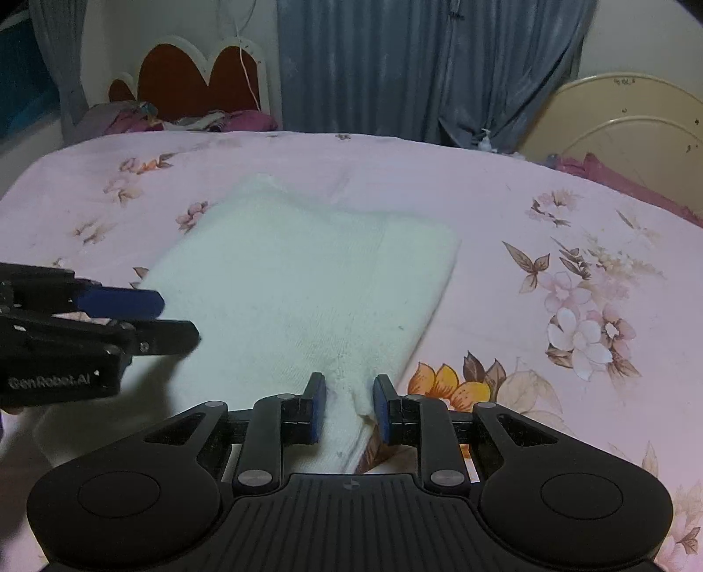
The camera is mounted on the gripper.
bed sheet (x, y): 527,211
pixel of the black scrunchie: Not in view.
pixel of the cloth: 299,282
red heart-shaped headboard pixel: 198,84
